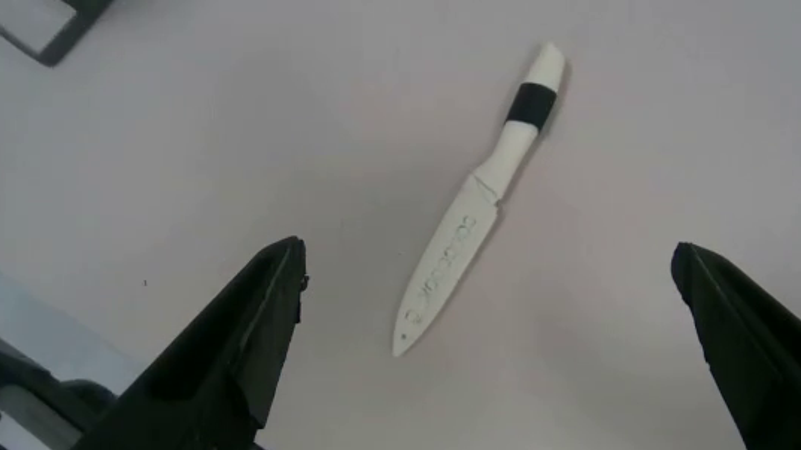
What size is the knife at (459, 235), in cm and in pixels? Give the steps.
Actual size ≈ 21.4 cm
Edge pixels: (392, 350), (563, 58)
Size in pixels = sqrt((563 - 392)^2 + (350 - 58)^2) = 338 px
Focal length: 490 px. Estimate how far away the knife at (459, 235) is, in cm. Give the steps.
Distance from the camera = focal length * actual size / size in pixels = 490 * 21.4 / 338 = 31.0 cm
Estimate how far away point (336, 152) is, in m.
0.318
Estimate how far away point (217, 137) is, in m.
0.327
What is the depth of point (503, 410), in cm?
27.9
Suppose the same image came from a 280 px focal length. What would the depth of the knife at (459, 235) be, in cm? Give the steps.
Distance from the camera = focal length * actual size / size in pixels = 280 * 21.4 / 338 = 17.7 cm
